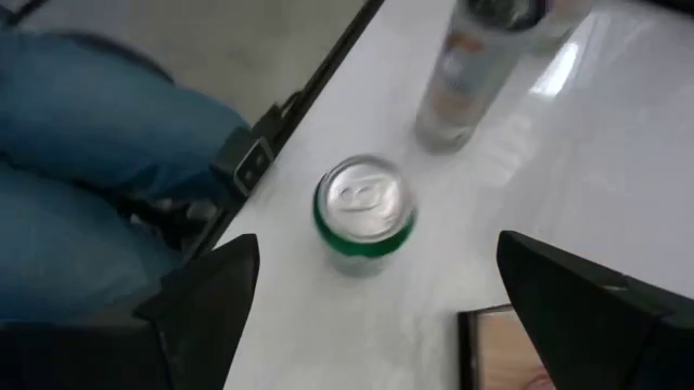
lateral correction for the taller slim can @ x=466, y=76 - right
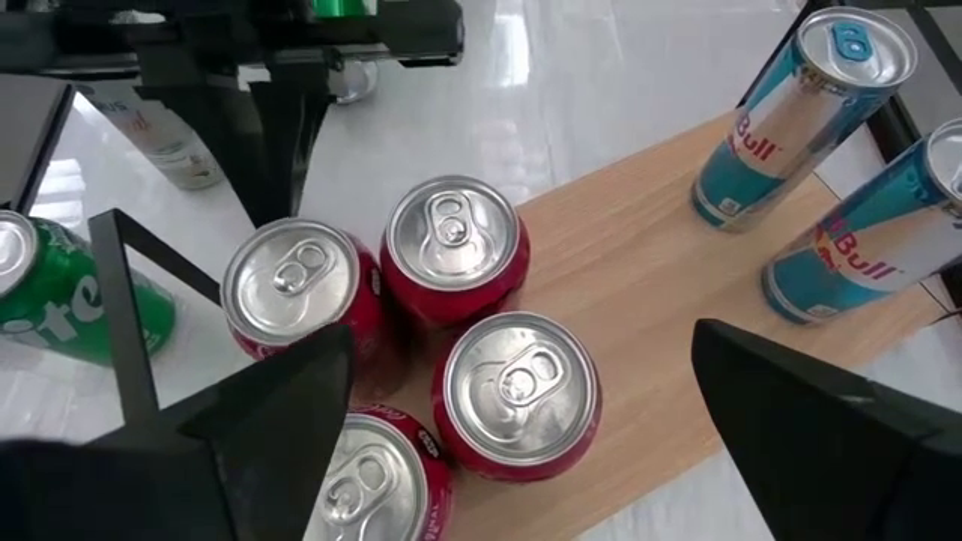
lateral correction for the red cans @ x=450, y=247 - left
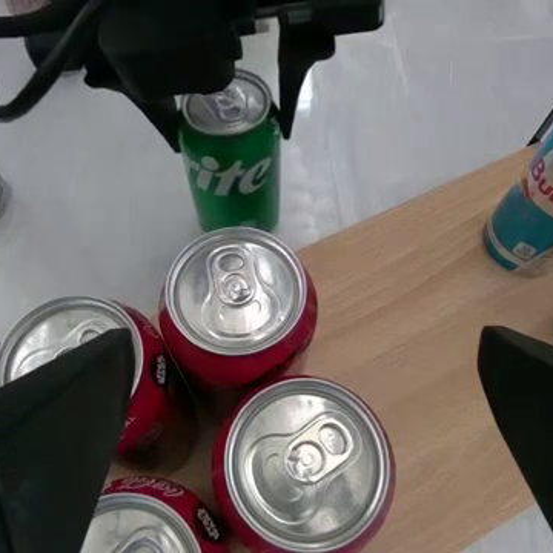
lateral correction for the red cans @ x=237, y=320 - left
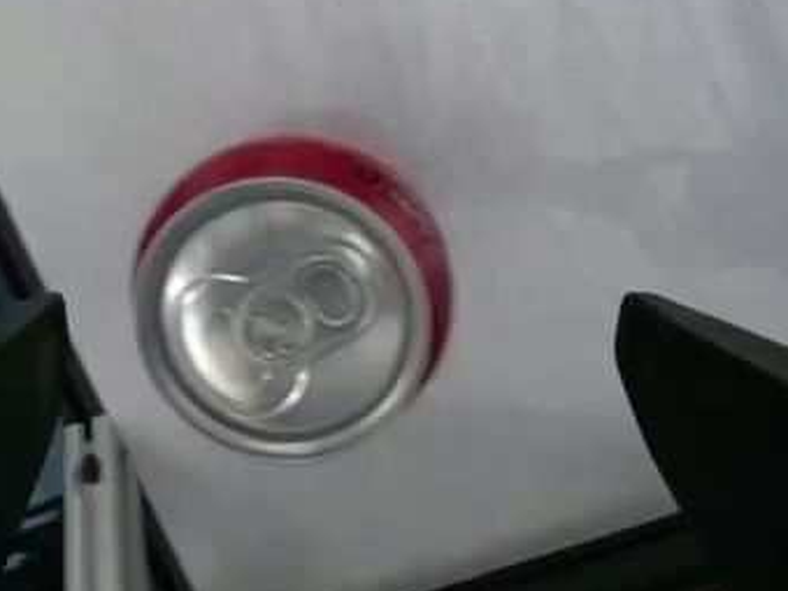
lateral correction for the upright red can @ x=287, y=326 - left
